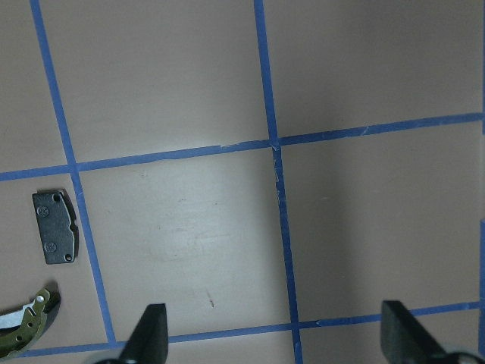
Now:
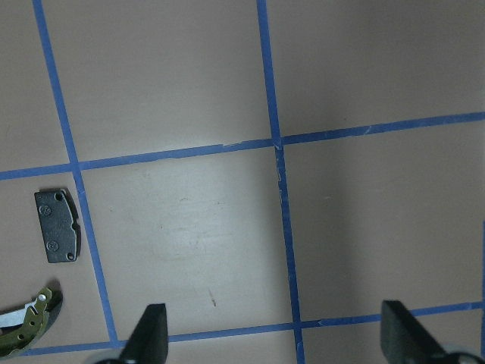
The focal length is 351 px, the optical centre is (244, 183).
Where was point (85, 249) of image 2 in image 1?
[83, 250]
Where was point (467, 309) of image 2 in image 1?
[464, 308]
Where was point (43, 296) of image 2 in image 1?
[41, 298]
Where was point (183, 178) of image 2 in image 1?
[181, 179]
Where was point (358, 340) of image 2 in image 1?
[356, 340]
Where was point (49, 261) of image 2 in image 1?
[47, 262]
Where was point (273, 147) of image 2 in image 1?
[270, 148]
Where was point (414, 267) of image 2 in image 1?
[411, 267]
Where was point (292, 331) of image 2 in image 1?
[290, 331]
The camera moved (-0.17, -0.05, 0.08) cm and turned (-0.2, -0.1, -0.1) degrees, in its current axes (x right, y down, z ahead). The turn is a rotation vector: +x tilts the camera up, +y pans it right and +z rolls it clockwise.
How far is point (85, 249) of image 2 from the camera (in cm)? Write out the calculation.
In image 1: (83, 250)
Lens distortion: small
With the camera's turn undone = (83, 250) rotated by (0.2, 0.1, 0.1) degrees = (84, 248)
Shift in x = 84 − 85 = -1 px, too small to triangulate
Estimated depth ≈ 43.7 cm
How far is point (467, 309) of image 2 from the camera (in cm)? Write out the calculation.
In image 1: (464, 308)
Lens distortion: small
With the camera's turn undone = (464, 308) rotated by (0.2, 0.1, 0.1) degrees = (464, 307)
Shift in x = 464 − 467 = -3 px, too small to triangulate
Estimated depth ≈ 44.6 cm
